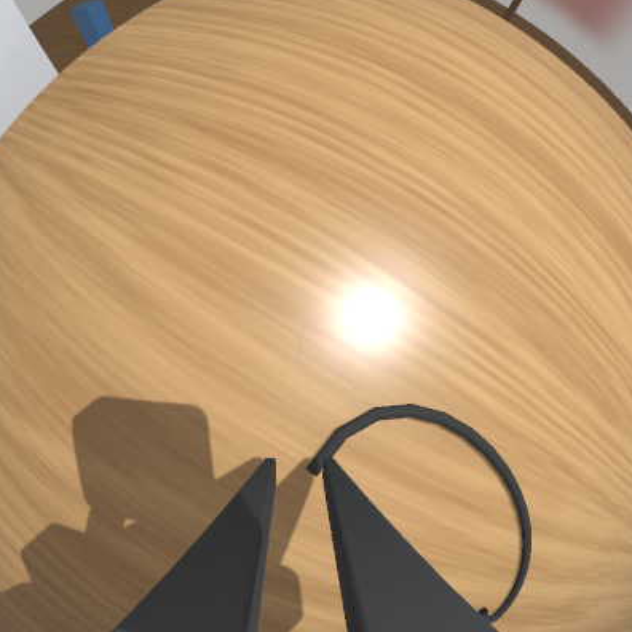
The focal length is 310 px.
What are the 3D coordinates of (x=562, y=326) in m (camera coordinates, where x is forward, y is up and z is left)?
(0.151, -0.005, -0.152)

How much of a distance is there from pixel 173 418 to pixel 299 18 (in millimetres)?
309

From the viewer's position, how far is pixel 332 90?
16.3 cm

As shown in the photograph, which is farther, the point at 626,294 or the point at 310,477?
the point at 626,294

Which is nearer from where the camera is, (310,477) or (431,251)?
(310,477)

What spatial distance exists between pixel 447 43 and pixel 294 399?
1.060ft

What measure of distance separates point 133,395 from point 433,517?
0.155 metres

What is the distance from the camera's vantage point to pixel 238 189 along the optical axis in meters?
0.144

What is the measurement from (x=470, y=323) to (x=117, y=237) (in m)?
0.184

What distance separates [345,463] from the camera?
0.415ft

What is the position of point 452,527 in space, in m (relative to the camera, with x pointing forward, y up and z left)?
(0.125, -0.108, -0.071)

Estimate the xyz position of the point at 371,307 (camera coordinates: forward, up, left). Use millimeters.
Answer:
(140, 4, -25)

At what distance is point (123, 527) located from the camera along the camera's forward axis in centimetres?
10.8

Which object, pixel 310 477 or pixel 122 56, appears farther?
pixel 122 56

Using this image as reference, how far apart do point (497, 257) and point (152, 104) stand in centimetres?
23.0

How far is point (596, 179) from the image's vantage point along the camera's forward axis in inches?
7.29

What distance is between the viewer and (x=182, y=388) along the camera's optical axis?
0.125 meters

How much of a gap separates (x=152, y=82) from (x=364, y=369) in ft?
0.760

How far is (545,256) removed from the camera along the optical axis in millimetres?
158

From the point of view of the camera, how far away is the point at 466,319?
0.472 ft

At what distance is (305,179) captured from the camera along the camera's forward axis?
148 mm
